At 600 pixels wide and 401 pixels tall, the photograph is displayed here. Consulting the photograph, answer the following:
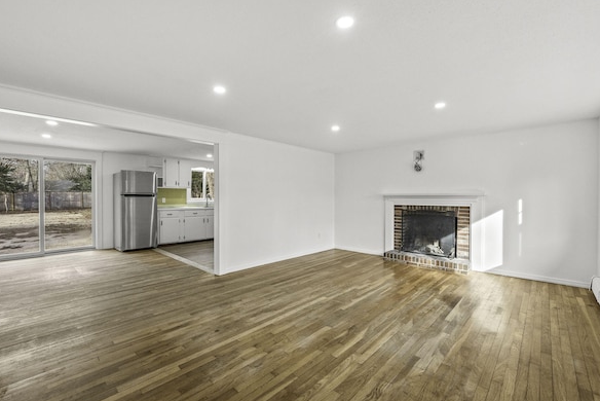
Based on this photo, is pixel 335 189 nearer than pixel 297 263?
No

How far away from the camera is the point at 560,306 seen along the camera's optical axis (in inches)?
126

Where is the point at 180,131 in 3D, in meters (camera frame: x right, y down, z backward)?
(-1.73, -1.00, -4.01)

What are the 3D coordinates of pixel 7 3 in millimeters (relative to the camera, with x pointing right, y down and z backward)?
(-1648, -1109, -1548)

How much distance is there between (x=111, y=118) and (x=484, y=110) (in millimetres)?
4533

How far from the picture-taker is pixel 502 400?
1.74 metres

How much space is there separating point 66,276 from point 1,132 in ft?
8.78

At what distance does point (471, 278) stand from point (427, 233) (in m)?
1.16

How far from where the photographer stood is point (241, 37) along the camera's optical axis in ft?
6.23

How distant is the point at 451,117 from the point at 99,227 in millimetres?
7600

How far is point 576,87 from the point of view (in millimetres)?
2757

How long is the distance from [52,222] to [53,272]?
7.37 ft

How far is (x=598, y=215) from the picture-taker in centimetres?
374

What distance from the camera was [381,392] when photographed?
180 cm

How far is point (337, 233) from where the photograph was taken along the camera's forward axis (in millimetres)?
6696

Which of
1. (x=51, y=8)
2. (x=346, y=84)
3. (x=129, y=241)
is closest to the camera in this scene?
(x=51, y=8)

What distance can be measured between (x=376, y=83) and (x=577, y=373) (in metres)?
2.73

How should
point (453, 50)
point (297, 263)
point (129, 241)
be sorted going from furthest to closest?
point (129, 241), point (297, 263), point (453, 50)

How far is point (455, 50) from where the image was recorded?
6.74 feet

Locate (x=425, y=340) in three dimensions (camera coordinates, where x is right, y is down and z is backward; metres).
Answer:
(1.09, 1.21, -2.42)

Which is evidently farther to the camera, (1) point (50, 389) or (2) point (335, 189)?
(2) point (335, 189)

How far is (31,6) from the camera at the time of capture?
1.58 meters

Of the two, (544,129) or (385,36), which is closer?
(385,36)
